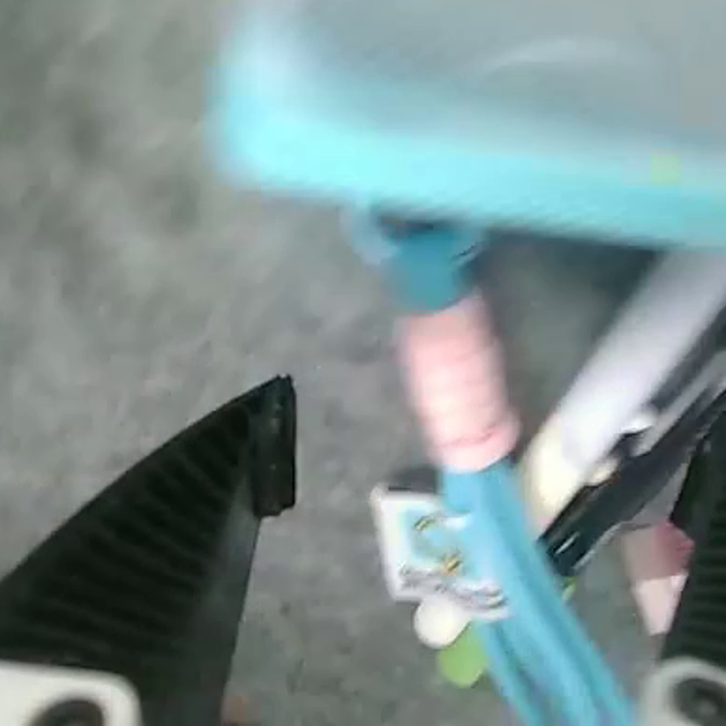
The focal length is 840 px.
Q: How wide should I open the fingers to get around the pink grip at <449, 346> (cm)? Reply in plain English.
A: Edge to edge, the pink grip at <449, 346> spans 1.7 cm.
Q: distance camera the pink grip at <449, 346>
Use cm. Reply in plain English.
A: The pink grip at <449, 346> appears at a camera distance of 14.8 cm.
